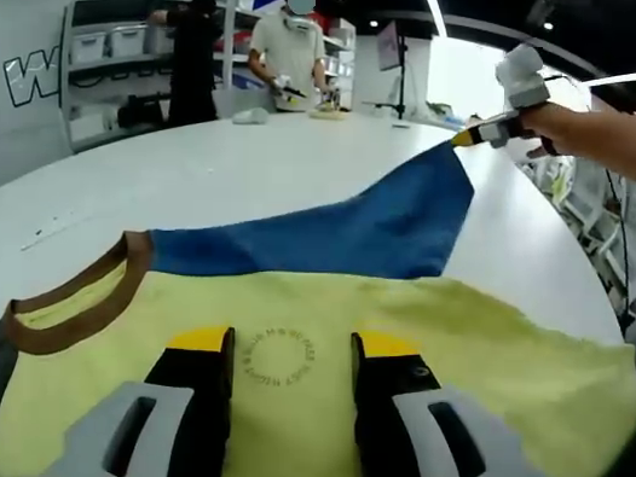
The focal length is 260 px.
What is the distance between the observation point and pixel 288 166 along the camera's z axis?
38.0cm

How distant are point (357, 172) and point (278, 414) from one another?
34.6 centimetres

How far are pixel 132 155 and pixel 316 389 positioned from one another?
1.944 ft

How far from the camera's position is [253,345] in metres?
0.113

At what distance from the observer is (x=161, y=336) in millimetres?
105

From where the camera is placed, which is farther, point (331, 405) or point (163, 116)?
point (163, 116)

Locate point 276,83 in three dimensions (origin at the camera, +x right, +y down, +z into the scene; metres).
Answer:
(-0.203, -0.792, 1.134)

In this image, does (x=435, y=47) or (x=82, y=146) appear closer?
(x=82, y=146)

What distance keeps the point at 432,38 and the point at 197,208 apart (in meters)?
6.135

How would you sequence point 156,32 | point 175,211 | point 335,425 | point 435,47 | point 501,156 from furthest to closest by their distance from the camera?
point 435,47
point 156,32
point 501,156
point 175,211
point 335,425

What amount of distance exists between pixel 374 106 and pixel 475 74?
4067mm

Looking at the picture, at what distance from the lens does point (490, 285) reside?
16.6 cm

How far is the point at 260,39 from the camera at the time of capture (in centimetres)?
113.5

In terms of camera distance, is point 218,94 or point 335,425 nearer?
point 335,425

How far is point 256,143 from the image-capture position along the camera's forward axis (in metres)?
0.526

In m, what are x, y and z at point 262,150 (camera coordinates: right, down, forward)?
(-0.105, -0.171, 0.469)

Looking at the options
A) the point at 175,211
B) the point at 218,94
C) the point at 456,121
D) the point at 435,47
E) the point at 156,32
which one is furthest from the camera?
the point at 435,47

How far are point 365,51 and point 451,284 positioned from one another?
237.58 inches

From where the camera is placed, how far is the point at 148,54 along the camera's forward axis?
46.74 inches

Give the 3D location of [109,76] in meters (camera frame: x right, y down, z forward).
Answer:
(-1.825, -1.411, 1.347)

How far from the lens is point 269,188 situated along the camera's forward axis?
29.5cm

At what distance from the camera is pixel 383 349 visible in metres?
0.097

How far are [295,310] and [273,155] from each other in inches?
14.35
